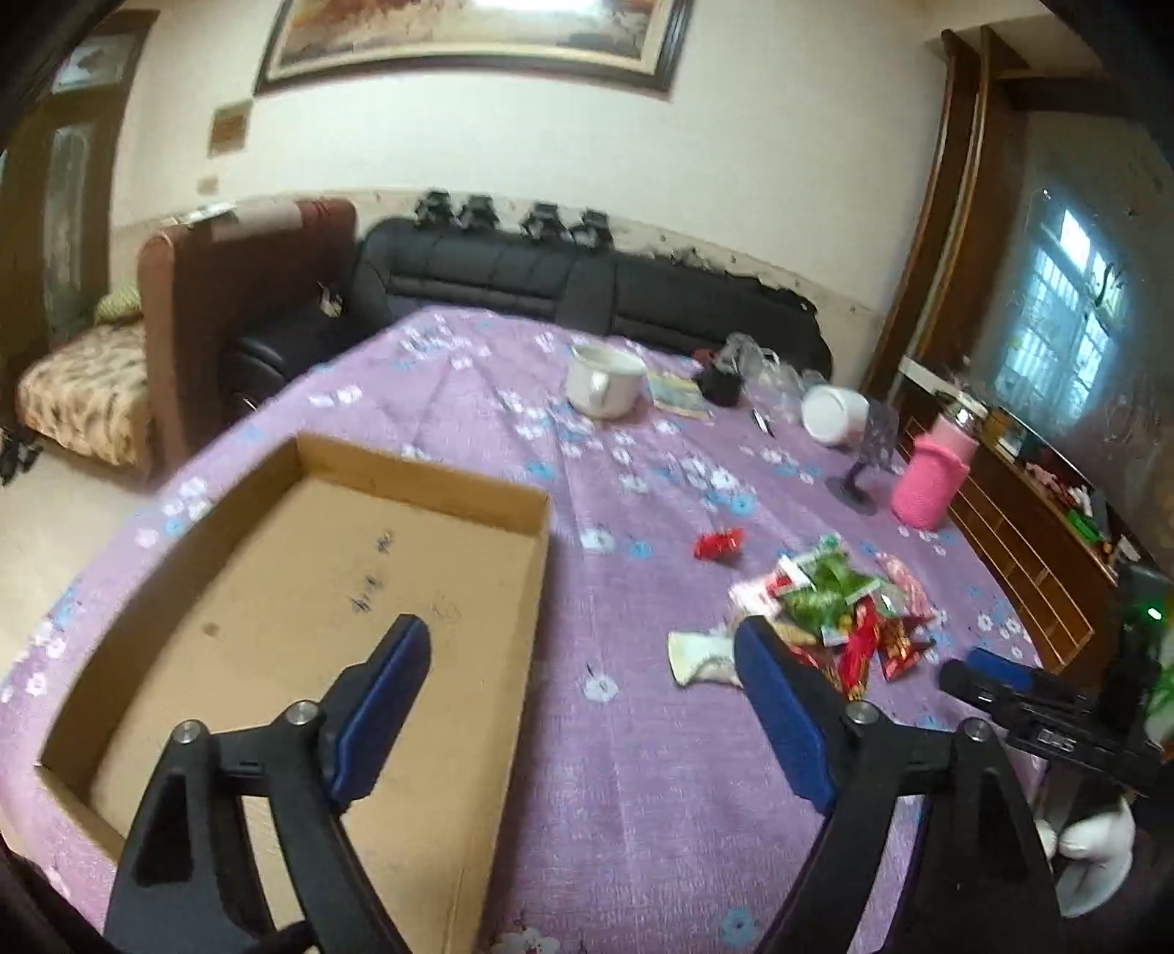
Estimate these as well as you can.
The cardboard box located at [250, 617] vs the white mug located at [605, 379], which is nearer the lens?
The cardboard box.
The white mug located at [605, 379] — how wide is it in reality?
8.3 centimetres.
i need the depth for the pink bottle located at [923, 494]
45.1 centimetres.
